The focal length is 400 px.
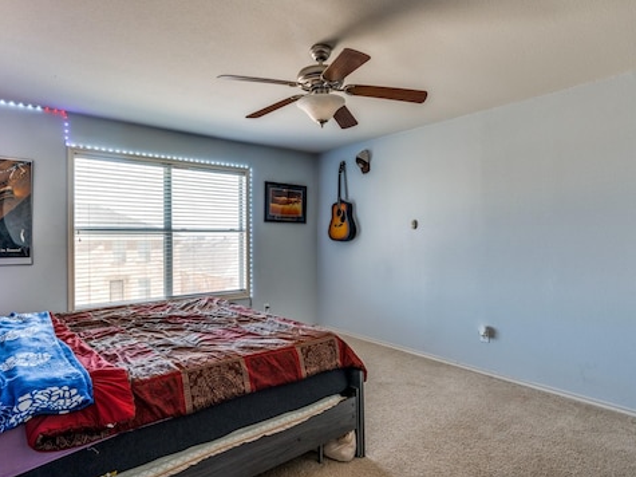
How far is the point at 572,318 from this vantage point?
10.4 ft

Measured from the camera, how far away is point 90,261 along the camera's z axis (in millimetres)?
3791

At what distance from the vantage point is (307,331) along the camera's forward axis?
2.44 metres

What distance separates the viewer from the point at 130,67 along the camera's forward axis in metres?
2.66

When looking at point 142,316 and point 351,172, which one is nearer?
point 142,316

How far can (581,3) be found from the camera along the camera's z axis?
6.46 feet

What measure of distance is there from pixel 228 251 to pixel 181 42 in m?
2.75

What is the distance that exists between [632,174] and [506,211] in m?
0.92

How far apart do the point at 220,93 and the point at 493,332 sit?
10.2ft

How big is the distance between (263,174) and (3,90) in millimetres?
2593

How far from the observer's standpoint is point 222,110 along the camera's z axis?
11.7 ft

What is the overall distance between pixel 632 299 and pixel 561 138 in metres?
1.30

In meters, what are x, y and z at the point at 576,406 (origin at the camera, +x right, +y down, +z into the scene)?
(1.90, 1.23, 2.99)

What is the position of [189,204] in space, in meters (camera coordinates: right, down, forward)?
(-1.42, -0.38, 4.42)

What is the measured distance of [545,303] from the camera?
3309 millimetres

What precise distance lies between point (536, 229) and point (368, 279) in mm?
1982

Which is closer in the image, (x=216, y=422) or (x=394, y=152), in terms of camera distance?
(x=216, y=422)

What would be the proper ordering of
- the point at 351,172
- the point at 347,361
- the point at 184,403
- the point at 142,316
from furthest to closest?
1. the point at 351,172
2. the point at 142,316
3. the point at 347,361
4. the point at 184,403

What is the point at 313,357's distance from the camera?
7.20 ft

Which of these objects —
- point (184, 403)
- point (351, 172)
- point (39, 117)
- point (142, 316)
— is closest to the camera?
point (184, 403)

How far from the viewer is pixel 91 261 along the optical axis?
3.80m

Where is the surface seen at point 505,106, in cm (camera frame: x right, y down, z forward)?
(164, -116, 351)

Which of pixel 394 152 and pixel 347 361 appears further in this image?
pixel 394 152
